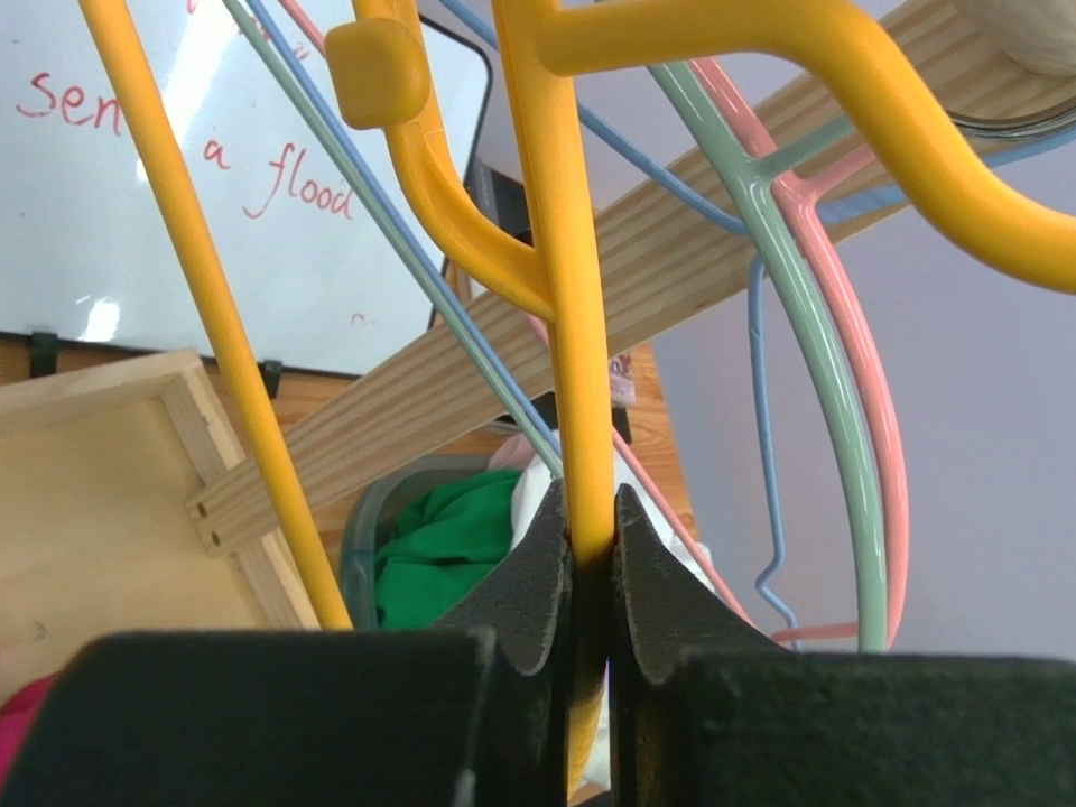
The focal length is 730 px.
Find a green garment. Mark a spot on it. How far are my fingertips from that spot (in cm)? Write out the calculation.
Where the fingertips would meet: pixel (596, 503), depth ≈ 14.9 cm
Green garment: pixel (447, 545), depth ≈ 54.4 cm
Forward = object depth - fingertip depth = 54.4 - 14.9 = 39.5 cm
Right of the fingertips ≈ -11.3 cm
Down from the fingertips ≈ 8.2 cm
Distance = sqrt(forward^2 + right^2 + down^2) = sqrt(39.5^2 + (-11.3)^2 + 8.2^2) = 41.9 cm
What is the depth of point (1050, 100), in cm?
16.2
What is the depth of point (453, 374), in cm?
31.7
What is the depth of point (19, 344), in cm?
46.3
